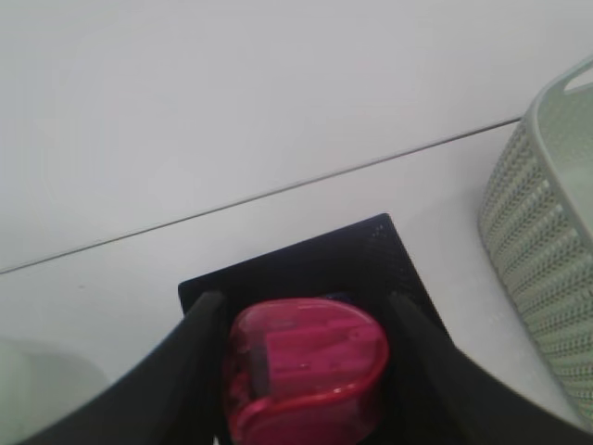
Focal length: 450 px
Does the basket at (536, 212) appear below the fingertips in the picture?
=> No.
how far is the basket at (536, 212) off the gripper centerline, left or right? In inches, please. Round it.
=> Probably 4 in right.
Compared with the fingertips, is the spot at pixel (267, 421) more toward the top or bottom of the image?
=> The spot at pixel (267, 421) is closer to the bottom edge than the fingertips.
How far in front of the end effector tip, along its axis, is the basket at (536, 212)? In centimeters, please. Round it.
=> The basket at (536, 212): 8 cm.
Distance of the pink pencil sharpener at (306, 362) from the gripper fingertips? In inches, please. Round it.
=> The fingertips are 1 in from the pink pencil sharpener at (306, 362).
